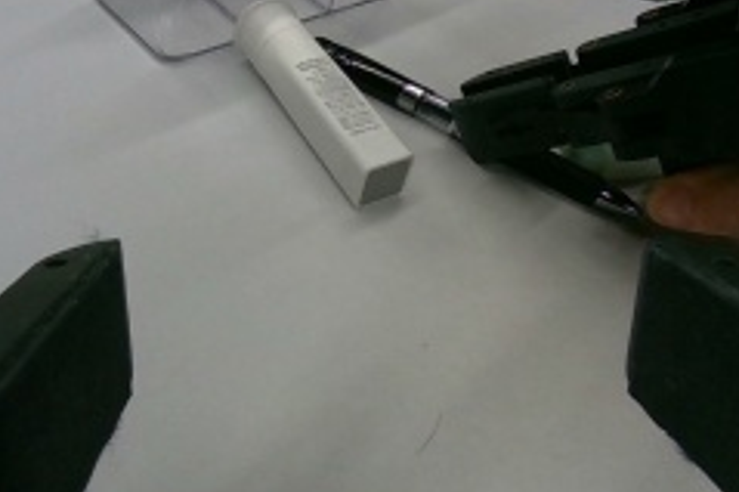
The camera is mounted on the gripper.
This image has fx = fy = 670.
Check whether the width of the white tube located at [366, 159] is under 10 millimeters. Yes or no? no
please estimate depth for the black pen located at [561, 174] approximately 239 millimeters
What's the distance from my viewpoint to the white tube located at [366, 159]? approximately 210 millimeters
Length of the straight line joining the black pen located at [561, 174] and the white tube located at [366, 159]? approximately 77 millimeters
